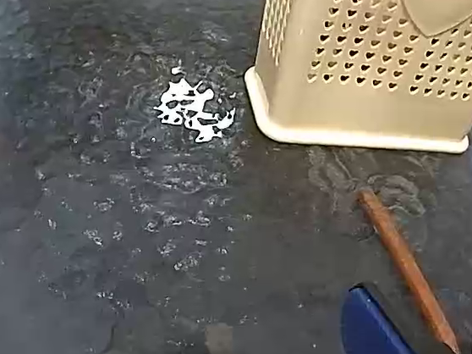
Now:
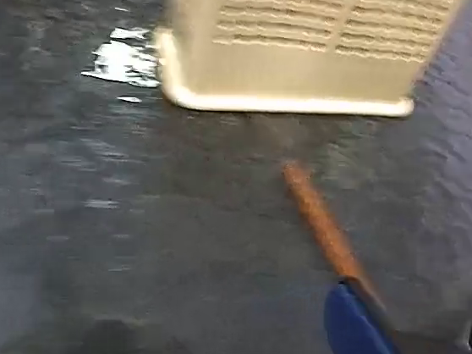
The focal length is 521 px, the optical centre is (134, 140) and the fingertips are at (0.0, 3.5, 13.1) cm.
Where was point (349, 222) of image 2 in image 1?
[417, 244]
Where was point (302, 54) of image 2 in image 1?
[377, 94]
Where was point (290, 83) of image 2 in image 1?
[366, 120]
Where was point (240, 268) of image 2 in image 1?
[319, 287]
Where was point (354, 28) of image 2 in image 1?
[423, 70]
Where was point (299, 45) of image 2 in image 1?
[375, 85]
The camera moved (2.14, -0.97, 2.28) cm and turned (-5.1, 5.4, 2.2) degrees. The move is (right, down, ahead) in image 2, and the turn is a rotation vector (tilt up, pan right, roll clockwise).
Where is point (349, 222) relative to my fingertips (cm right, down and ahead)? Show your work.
In image 1: (417, 244)
Lens distortion: too large to triangulate
Depth by eye ≈ 20.3 cm
Right of the camera ≈ 9.0 cm
Down from the camera ≈ 3.4 cm
From the fingertips = (right, down, depth) - fingertips = (9.0, 3.4, 20.3) - (0.0, 3.5, 13.1) = (9.0, -0.1, 7.2) cm
Is that point where the fingertips would close? no
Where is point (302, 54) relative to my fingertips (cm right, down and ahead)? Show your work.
In image 1: (377, 94)
Lens distortion: too large to triangulate
Depth by eye ≈ 22.0 cm
Right of the camera ≈ 7.4 cm
Down from the camera ≈ -3.8 cm
From the fingertips = (right, down, depth) - fingertips = (7.4, -3.8, 22.0) - (0.0, 3.5, 13.1) = (7.4, -7.3, 8.9) cm
Is that point where the fingertips would close? no
